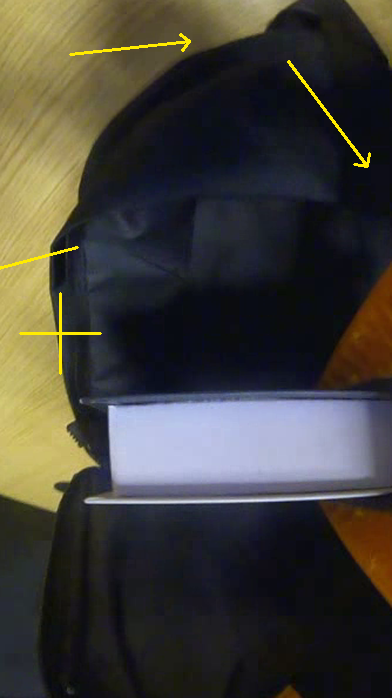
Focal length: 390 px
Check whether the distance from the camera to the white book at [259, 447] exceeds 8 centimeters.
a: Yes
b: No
a
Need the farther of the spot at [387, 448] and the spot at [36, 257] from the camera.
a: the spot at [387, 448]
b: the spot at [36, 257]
b
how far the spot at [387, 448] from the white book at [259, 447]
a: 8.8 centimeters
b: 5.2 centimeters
b
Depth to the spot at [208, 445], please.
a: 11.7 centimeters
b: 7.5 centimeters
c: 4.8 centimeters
a
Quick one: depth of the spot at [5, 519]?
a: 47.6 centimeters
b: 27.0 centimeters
a
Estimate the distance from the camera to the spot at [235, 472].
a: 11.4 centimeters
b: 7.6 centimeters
a
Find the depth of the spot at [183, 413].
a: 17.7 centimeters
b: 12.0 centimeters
b
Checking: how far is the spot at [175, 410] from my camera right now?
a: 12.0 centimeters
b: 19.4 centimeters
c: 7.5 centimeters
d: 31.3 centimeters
a
